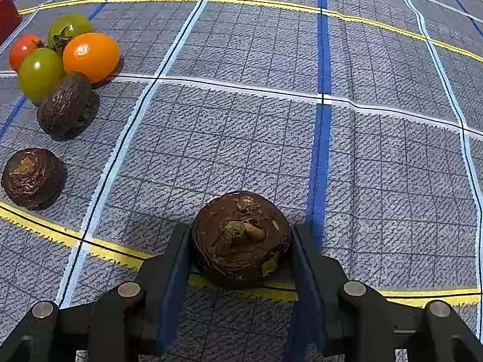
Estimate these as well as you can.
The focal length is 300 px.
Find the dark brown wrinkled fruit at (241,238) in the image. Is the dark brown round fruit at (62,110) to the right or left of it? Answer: left
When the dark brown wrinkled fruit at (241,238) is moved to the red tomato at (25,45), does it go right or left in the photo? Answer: left
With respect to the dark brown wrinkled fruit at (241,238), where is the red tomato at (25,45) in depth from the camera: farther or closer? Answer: farther
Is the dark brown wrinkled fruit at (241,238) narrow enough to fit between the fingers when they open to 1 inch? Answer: no
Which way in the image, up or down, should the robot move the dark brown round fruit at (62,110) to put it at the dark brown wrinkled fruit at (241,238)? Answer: down
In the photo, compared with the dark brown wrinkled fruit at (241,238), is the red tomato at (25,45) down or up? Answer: up
